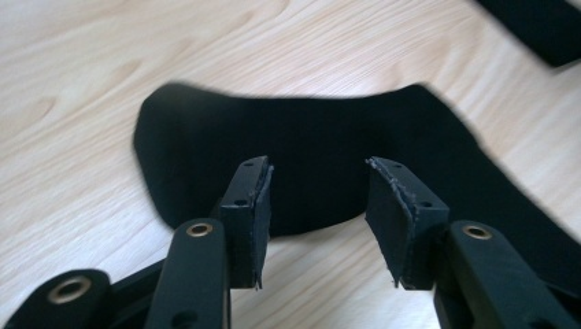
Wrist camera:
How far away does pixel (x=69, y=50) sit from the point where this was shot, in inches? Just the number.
7.2
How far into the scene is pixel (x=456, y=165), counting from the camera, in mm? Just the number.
159
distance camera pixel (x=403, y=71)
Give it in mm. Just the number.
193
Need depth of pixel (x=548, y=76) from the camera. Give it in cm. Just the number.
19.9
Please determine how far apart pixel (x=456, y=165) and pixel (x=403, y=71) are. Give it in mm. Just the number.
71
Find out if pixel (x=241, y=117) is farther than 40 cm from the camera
no
